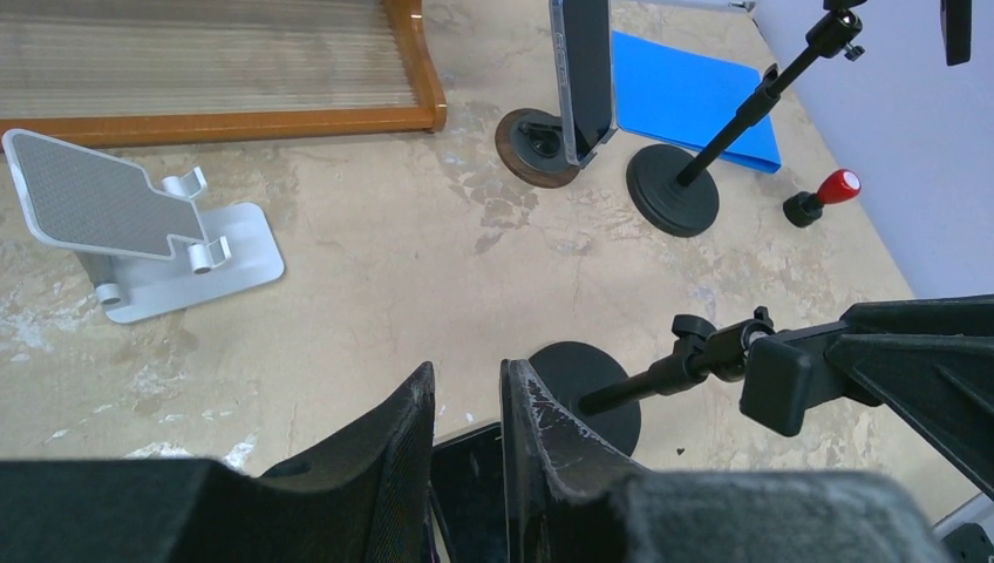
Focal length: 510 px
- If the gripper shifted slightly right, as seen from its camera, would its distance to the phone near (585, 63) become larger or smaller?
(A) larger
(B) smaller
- B
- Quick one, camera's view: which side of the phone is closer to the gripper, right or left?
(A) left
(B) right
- A
